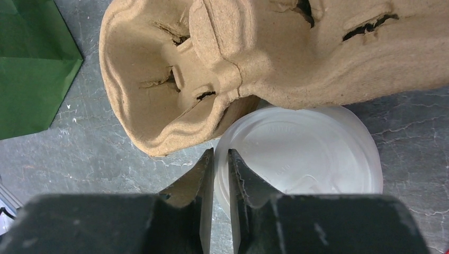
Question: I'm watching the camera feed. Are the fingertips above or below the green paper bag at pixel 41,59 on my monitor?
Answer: below

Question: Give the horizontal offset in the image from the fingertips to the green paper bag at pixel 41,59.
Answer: 216 millimeters to the left

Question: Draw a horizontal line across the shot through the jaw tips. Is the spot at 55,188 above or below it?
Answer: below

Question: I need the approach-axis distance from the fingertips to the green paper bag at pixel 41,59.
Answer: 153 millimeters

